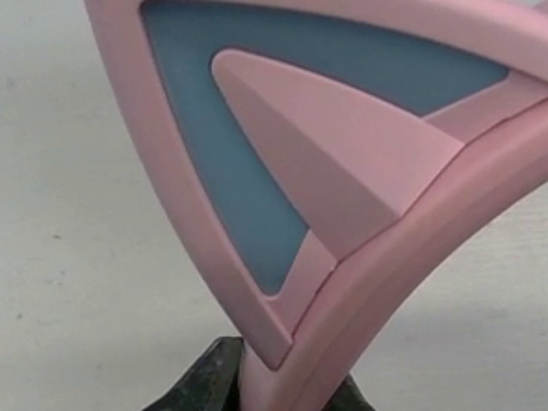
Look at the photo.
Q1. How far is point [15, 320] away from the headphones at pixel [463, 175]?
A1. 32.4 cm.

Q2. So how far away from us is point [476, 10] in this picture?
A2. 7.4 cm.

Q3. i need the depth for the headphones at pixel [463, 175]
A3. 8.0 cm.

